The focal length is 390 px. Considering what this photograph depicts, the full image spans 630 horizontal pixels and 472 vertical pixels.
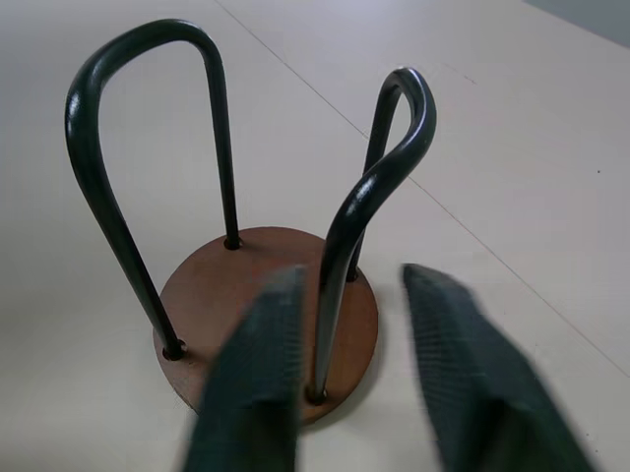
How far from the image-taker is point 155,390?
172 millimetres

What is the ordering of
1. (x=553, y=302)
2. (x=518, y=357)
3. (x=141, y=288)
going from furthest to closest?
(x=553, y=302) > (x=141, y=288) > (x=518, y=357)

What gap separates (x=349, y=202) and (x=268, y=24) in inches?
16.46

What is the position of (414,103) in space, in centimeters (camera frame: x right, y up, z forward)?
(2.4, 3.1, 9.0)

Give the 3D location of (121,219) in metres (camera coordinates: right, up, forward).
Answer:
(-0.049, 0.004, 0.100)

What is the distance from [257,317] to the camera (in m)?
0.074

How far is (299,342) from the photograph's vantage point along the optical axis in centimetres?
7.5

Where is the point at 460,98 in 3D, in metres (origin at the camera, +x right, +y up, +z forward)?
(0.139, 0.128, 0.359)

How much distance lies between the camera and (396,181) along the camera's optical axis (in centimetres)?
7.9

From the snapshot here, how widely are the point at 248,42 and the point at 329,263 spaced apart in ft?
1.227

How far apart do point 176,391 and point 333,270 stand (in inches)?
4.61

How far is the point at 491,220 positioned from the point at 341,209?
0.212 m

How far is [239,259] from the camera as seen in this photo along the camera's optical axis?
0.213 m

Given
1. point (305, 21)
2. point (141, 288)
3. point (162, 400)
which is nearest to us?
point (141, 288)

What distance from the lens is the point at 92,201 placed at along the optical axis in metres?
0.091

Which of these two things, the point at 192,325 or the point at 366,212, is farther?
the point at 192,325

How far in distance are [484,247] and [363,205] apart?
7.63 inches

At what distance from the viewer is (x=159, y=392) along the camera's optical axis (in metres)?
0.171

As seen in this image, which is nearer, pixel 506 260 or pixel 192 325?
pixel 192 325

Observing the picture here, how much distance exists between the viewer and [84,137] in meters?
0.085

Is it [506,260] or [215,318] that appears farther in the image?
[506,260]

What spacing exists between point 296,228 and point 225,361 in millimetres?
175

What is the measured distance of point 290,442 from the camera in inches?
2.69
